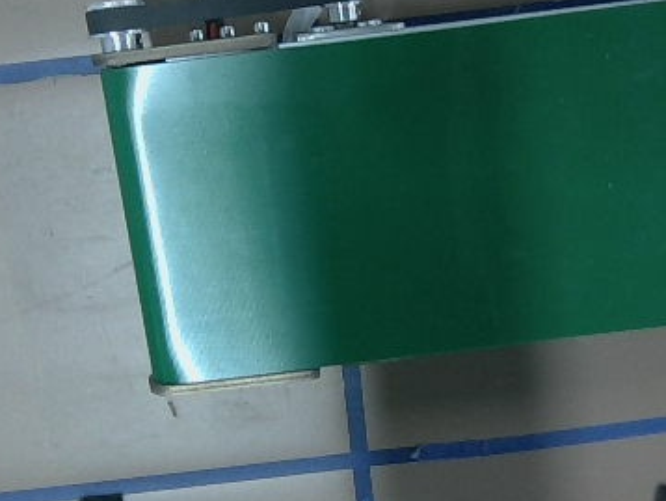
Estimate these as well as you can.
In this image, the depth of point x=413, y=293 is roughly 39.8cm.
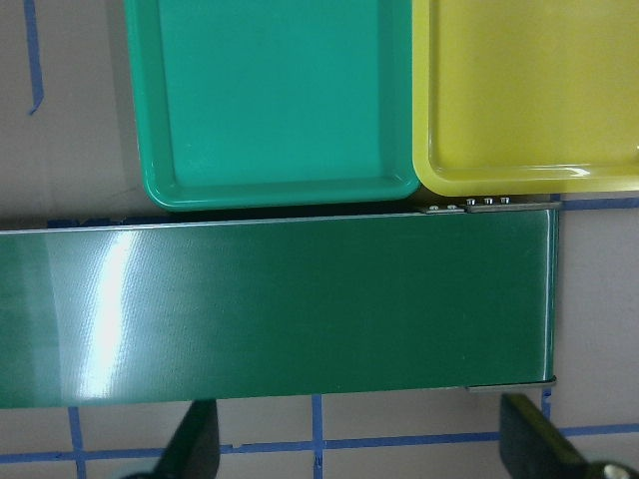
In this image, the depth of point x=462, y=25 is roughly 41.8cm.
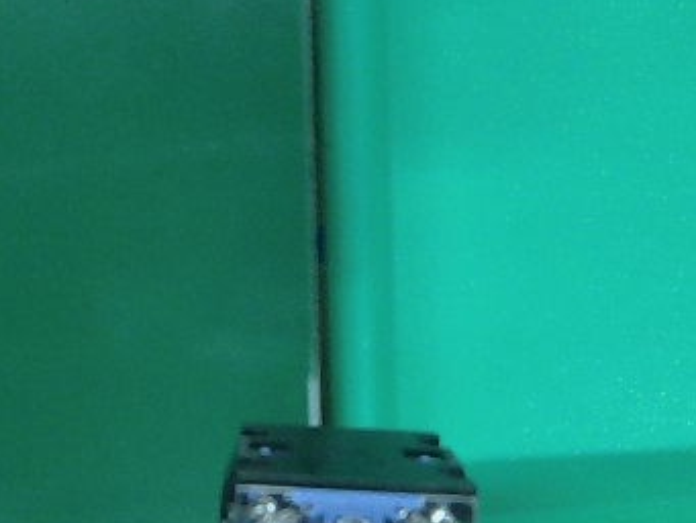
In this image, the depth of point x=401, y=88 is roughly 24.9cm.
